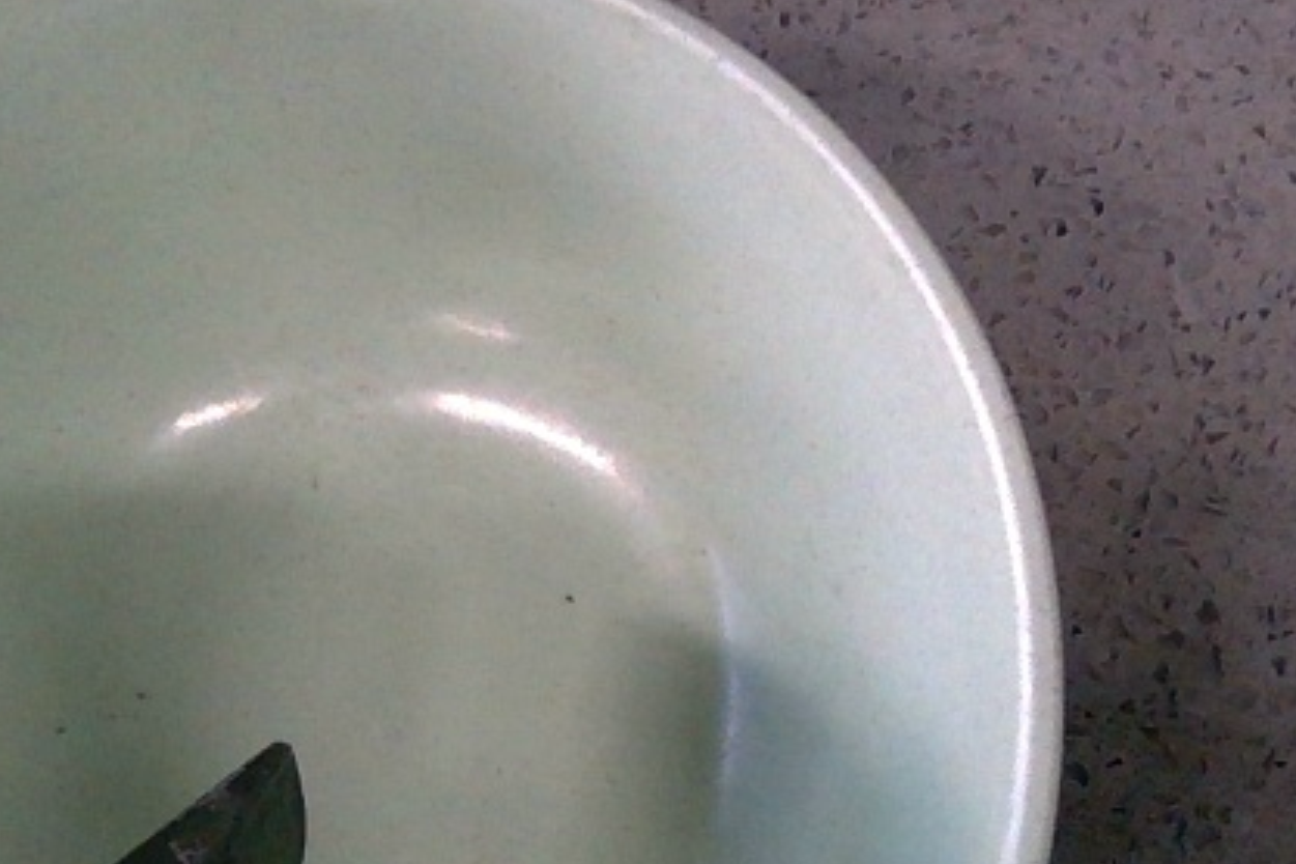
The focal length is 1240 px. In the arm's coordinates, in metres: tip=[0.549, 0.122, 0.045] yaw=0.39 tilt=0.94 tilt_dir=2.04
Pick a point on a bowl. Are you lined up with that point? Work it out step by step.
Bowl: at (346, 340)
Spot straight below the gripper: (786, 826)
Gap right in the picture ~ -0.050 m
Gap up in the picture ~ 0.056 m
Picture right, in the arm's axes = (cos(yaw), sin(yaw)) = (cos(0.39), sin(0.39)) = (0.925, 0.380)
Picture up, in the arm's axes = (-sin(yaw), cos(yaw)) = (-0.380, 0.925)
Move = gap right * picture right + gap up * picture up = -0.050 * (0.925, 0.380) + 0.056 * (-0.380, 0.925) = (-0.068, 0.033) m
New position = tip + move = (0.549, 0.122) + (-0.068, 0.033) = (0.481, 0.155) m
Distance to move = sqrt((-0.068)**2 + 0.033**2) = 0.076 m
Lined up (within 0.02 m)? 0.076 >= 0.02, so no
